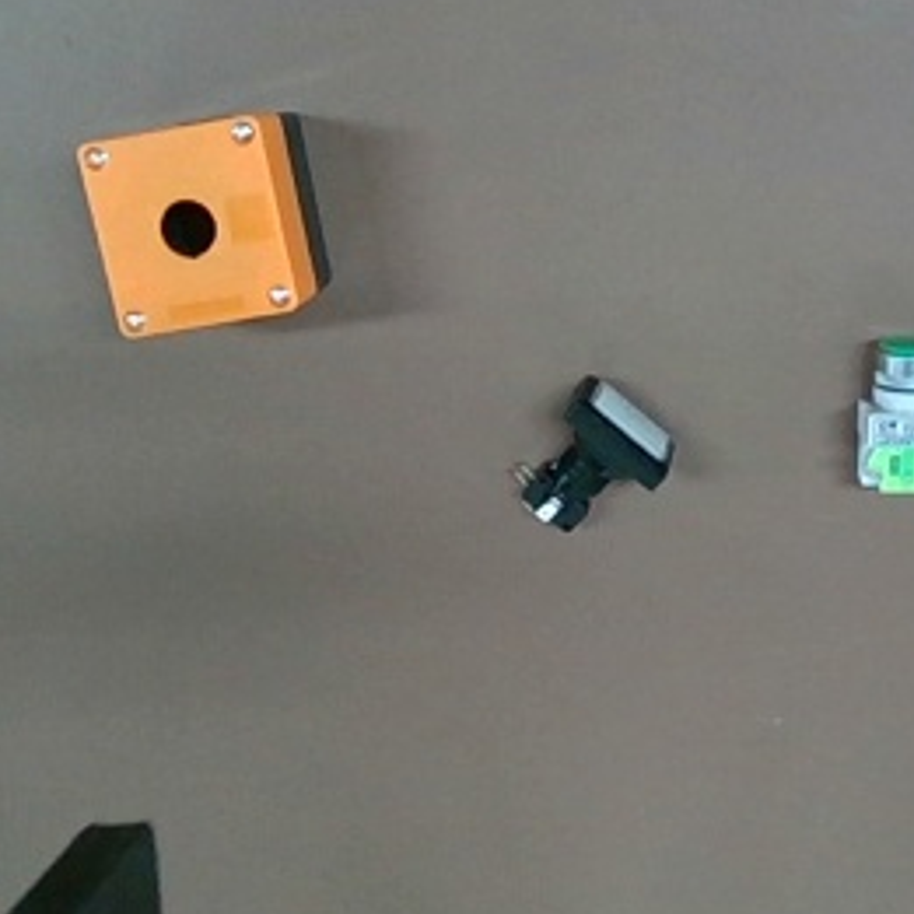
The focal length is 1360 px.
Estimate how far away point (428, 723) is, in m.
0.631
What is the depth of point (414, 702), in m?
0.629
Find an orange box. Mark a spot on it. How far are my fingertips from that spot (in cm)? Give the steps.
Where the fingertips would meet: at (570, 843), depth ≈ 16.4 cm
Orange box: at (204, 208), depth ≈ 52.0 cm
Ahead = object depth - fingertip depth = 52.0 - 16.4 = 35.6 cm
Right of the fingertips ≈ -16.2 cm
Down from the fingertips ≈ -10.9 cm
Total distance = √(ahead² + right² + down²) = √(35.6² + (-16.2)² + (-10.9)²) = 40.6 cm
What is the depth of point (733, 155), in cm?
58.2
